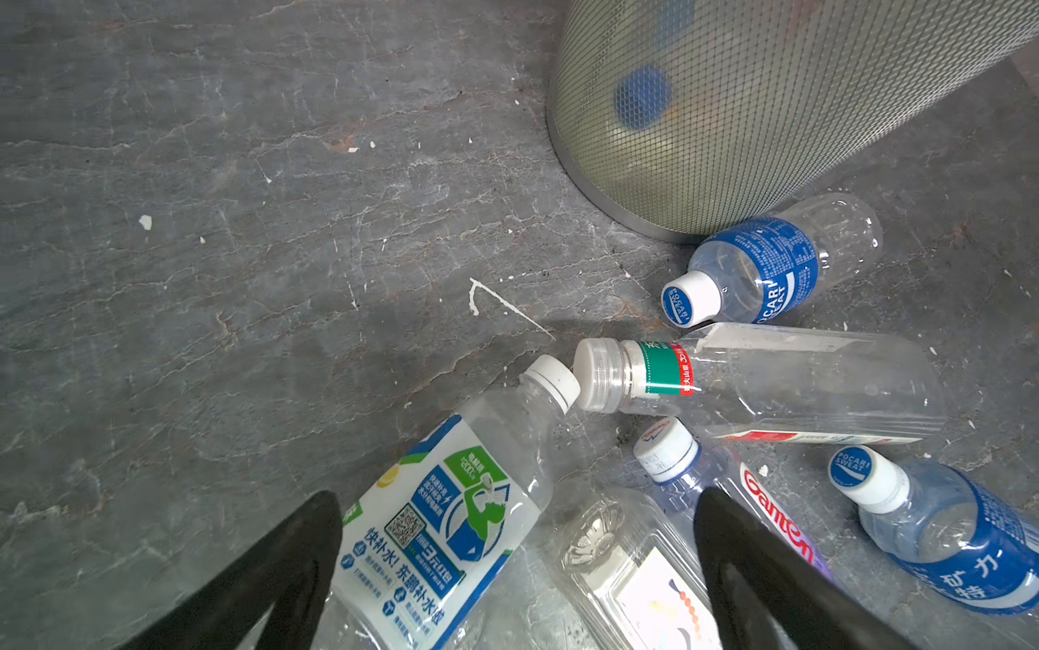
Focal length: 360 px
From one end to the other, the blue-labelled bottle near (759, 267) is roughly 17 cm.
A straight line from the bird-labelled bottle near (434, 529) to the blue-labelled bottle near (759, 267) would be 22 cm long.
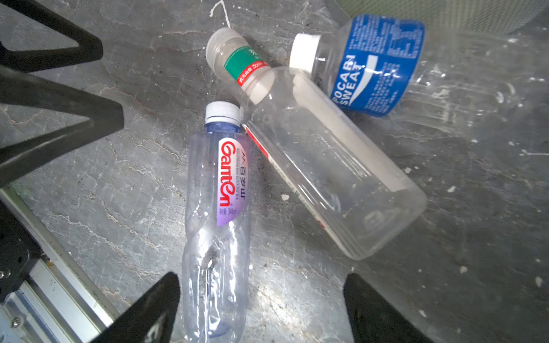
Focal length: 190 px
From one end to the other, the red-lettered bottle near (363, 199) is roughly 20 cm.
